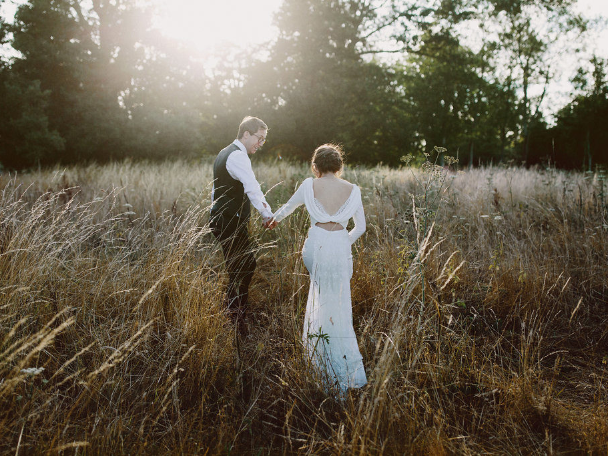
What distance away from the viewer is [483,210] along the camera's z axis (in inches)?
247

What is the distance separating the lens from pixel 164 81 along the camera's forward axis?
2031 centimetres

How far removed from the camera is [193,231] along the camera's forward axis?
3596mm

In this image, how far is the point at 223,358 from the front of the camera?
2.81 metres

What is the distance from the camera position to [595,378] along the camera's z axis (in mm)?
3015

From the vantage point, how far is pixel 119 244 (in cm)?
514

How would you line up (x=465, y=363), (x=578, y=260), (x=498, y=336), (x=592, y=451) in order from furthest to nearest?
(x=578, y=260)
(x=498, y=336)
(x=465, y=363)
(x=592, y=451)

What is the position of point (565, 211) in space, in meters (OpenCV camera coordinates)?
(3.73, -0.24, 5.69)

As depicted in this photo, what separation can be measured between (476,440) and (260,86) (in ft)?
69.3

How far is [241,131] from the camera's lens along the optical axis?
3944mm

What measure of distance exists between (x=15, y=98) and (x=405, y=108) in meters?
19.0

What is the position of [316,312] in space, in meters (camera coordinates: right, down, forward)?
(0.09, 0.64, 2.95)

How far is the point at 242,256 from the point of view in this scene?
13.0ft

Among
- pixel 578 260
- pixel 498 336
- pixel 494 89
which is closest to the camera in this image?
pixel 498 336

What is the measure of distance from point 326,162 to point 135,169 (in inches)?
355

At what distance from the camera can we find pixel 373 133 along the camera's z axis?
71.9 ft

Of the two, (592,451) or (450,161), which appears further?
(450,161)

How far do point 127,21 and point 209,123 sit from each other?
6.60 meters

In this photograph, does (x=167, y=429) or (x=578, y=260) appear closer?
(x=167, y=429)

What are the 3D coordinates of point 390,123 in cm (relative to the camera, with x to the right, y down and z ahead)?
(465, -563, 2133)

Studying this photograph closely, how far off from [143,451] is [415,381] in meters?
1.62

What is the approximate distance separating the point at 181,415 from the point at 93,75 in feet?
62.9

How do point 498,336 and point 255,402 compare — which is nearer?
point 255,402
